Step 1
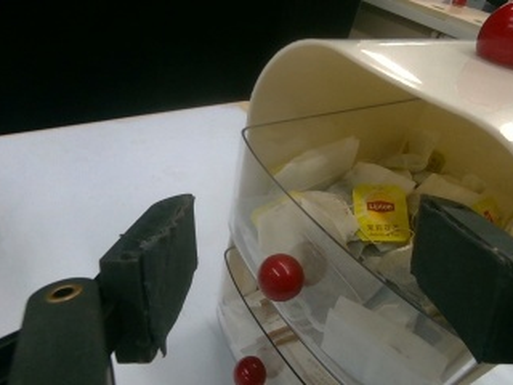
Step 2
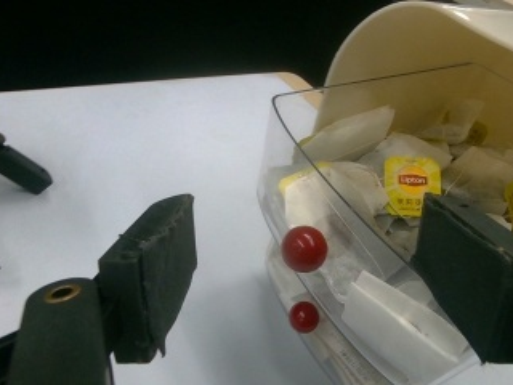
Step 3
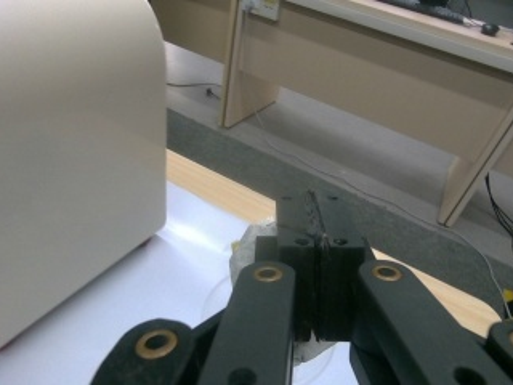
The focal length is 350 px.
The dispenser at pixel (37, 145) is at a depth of 182 mm.
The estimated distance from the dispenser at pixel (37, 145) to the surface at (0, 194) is 30 mm.
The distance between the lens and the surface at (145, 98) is 234 mm.
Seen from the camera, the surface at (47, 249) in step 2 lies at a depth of 256 mm.
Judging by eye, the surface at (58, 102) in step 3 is 181 mm from the camera.
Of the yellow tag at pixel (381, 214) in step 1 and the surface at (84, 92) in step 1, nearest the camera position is the yellow tag at pixel (381, 214) in step 1.
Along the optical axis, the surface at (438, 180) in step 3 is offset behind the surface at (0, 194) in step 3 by 1617 mm.
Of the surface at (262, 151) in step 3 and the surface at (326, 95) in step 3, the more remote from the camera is the surface at (262, 151) in step 3.
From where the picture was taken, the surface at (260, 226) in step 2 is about 309 mm away.
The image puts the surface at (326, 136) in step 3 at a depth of 1961 mm.
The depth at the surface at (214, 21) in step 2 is 779 mm.
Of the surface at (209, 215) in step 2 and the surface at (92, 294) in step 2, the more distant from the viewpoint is the surface at (209, 215) in step 2.
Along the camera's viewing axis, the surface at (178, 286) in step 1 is 85 mm out.
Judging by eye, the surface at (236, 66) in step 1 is 1045 mm from the camera.
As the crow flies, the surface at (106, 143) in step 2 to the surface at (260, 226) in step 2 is 176 mm.
